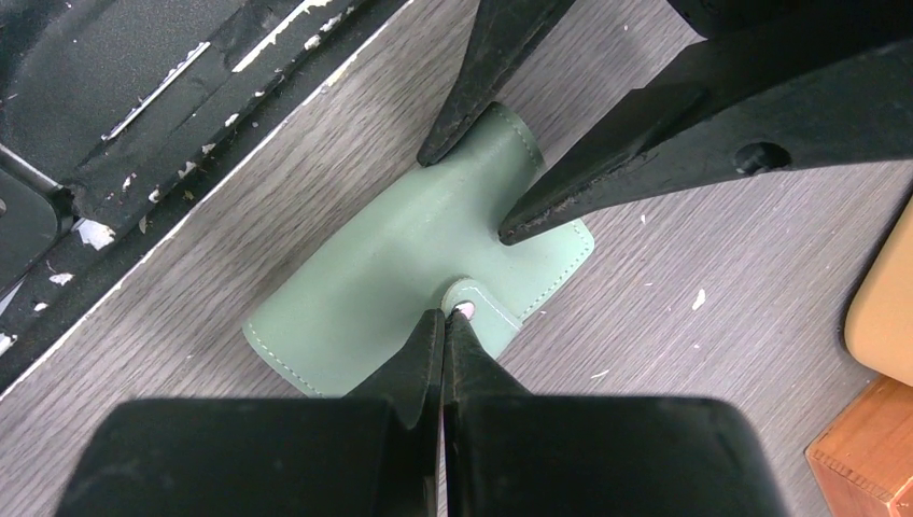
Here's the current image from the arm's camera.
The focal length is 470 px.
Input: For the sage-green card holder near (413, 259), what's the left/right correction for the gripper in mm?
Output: 8 to the left
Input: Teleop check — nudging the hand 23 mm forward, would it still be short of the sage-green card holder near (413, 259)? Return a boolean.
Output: false
